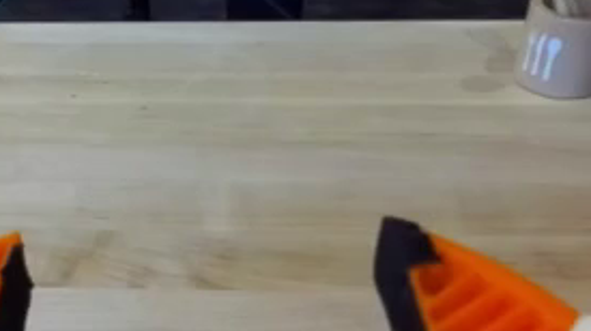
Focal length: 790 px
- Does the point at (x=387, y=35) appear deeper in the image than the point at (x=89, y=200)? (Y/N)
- Y
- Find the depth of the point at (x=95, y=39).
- It's about 551 mm away.
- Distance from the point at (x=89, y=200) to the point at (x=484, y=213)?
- Straight line: 215 mm.
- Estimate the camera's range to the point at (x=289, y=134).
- 483 mm or so.
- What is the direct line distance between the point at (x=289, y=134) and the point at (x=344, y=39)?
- 121 mm
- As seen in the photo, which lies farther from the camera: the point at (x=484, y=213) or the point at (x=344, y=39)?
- I think the point at (x=344, y=39).
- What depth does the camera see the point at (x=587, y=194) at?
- Depth: 463 mm.
